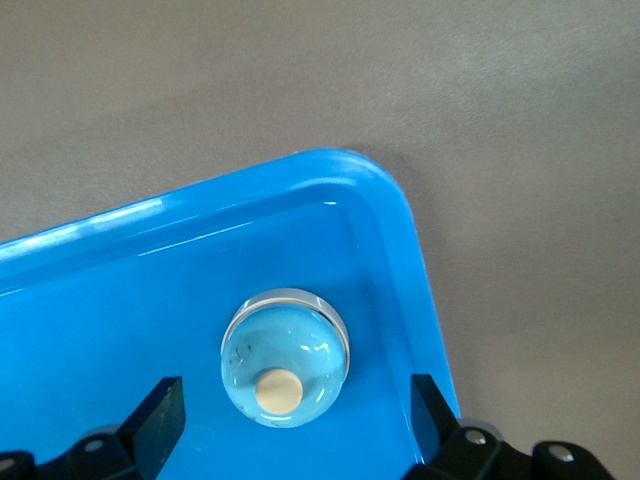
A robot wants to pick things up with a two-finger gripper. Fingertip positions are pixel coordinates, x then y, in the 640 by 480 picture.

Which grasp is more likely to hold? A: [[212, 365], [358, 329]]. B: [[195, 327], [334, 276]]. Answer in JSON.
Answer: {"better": "A", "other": "slips"}

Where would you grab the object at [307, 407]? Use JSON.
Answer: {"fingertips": [[206, 330], [370, 366]]}

